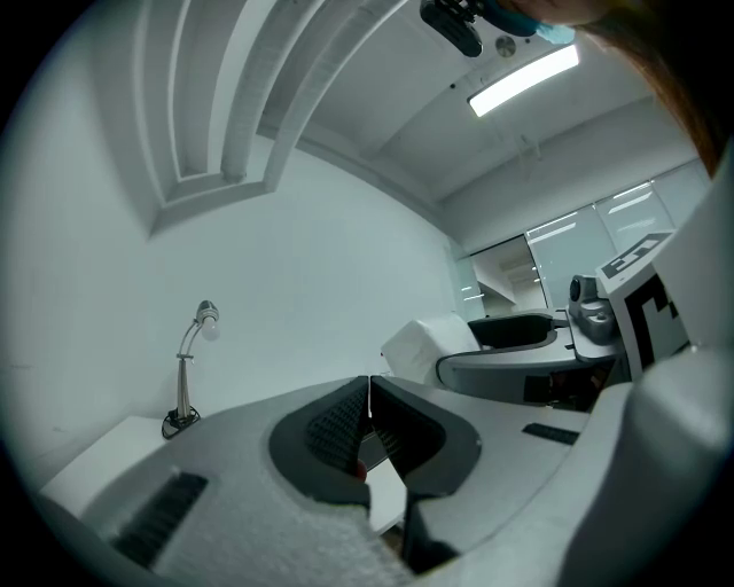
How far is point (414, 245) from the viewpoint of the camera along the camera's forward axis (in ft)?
5.212

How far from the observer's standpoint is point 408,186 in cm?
223.6

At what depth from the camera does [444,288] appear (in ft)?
5.764

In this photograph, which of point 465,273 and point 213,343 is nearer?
point 213,343

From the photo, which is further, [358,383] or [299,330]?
[299,330]

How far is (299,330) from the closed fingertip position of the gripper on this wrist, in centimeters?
71.8

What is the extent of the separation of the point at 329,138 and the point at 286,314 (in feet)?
6.265

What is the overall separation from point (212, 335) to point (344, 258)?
2.606 feet

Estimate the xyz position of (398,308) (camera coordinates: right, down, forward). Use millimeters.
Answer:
(213, 114, 1196)

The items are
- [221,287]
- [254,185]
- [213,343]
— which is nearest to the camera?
[213,343]

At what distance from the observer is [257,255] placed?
0.706m

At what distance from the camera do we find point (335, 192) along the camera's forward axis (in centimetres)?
112.9

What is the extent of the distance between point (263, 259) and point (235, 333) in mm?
345

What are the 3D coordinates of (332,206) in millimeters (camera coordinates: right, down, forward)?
(-240, -572, 1069)

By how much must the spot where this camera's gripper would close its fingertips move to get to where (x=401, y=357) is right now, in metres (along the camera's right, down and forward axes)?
(0.022, 0.003, 0.035)

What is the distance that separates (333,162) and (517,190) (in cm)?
282.5

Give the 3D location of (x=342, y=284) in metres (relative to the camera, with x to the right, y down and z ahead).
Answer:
(-0.144, -0.044, 0.956)

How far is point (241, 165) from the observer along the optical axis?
0.636 meters

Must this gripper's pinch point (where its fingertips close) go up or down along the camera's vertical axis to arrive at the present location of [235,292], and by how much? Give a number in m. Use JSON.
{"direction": "up", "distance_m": 0.053}

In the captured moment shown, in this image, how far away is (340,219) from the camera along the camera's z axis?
1.080 meters

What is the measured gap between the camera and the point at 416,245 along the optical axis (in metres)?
1.614

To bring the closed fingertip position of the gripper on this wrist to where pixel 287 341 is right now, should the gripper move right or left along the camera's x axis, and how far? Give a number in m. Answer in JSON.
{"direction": "left", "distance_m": 0.358}

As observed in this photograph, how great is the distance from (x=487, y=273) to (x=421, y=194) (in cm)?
265.0

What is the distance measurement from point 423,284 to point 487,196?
2.346 m

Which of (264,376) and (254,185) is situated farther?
(254,185)

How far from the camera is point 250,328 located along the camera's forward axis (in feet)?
2.023

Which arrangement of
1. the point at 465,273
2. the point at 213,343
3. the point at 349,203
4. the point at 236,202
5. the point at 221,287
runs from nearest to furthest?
1. the point at 213,343
2. the point at 221,287
3. the point at 236,202
4. the point at 349,203
5. the point at 465,273
